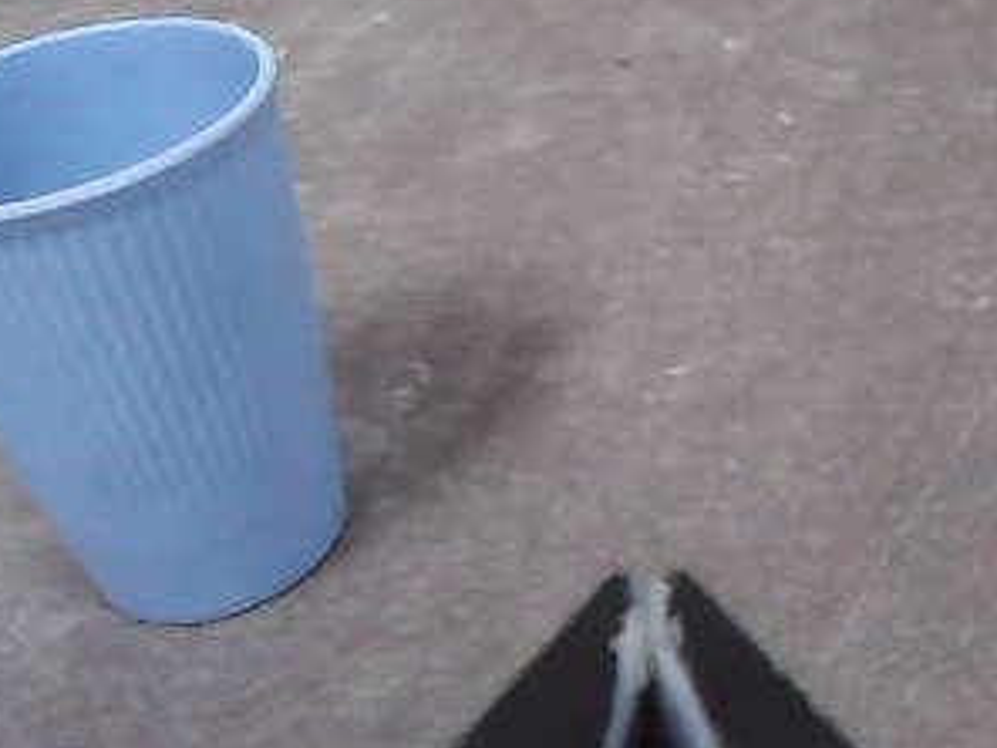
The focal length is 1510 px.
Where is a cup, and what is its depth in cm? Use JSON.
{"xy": [72, 207], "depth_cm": 25.7}
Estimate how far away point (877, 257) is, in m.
0.39
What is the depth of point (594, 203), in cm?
44.2
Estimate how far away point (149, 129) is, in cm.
32.5
